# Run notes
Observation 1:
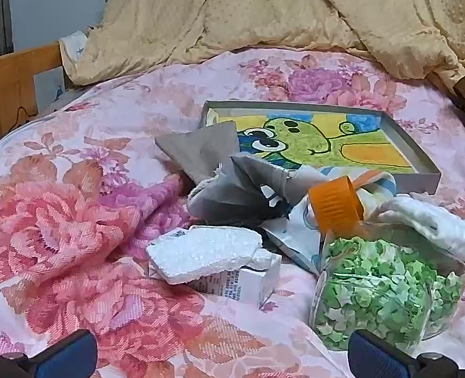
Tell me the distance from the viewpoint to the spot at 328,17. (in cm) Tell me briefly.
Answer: Maybe 85.6 centimeters.
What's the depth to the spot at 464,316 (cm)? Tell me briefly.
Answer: Somewhere near 30.1 centimeters.
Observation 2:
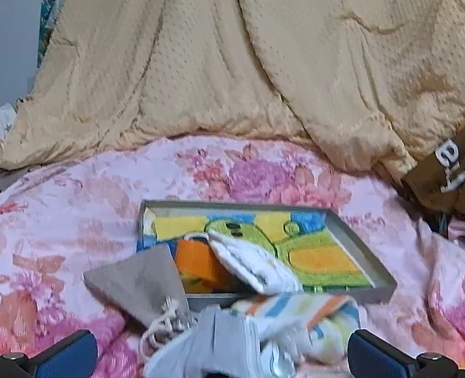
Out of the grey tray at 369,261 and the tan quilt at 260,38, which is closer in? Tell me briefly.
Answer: The grey tray is nearer the lens.
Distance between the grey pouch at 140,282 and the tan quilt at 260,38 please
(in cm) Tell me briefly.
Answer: Looks like 75.7 centimeters.
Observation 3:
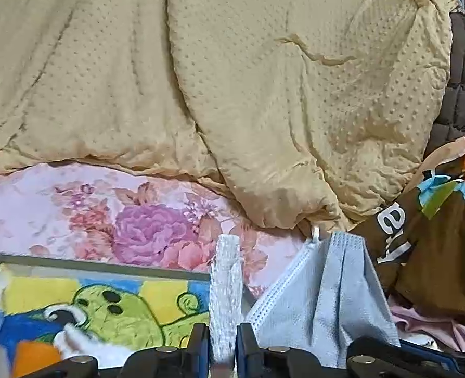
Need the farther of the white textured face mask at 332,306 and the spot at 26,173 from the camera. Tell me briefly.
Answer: The spot at 26,173 lies farther out.
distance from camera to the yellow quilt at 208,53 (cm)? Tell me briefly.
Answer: 82.5 centimeters, roughly.
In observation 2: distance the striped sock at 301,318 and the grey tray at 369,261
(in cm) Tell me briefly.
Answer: 25.5 centimeters
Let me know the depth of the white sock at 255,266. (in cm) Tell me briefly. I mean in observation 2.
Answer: Its depth is about 42.9 centimeters.
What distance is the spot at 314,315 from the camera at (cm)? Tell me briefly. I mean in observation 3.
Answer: Around 20.5 centimeters.
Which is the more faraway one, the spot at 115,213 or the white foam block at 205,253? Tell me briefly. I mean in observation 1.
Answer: That would be the spot at 115,213.
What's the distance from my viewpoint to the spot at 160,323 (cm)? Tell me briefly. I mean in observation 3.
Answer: 46.1 centimeters, roughly.
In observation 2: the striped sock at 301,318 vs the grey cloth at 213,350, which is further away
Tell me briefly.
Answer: That would be the striped sock.
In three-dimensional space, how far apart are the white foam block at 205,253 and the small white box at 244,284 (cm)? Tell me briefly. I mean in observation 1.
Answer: Estimated: 4.2 centimeters.
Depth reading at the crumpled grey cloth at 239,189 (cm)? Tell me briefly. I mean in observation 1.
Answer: Around 35.7 centimeters.
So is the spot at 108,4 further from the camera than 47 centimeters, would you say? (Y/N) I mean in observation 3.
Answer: Y.
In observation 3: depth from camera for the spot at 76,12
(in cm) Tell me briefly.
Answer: It's 71.7 centimeters away.
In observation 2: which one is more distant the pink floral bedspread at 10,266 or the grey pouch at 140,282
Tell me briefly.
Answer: The grey pouch lies farther out.
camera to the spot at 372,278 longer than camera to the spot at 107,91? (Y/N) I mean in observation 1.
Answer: N.
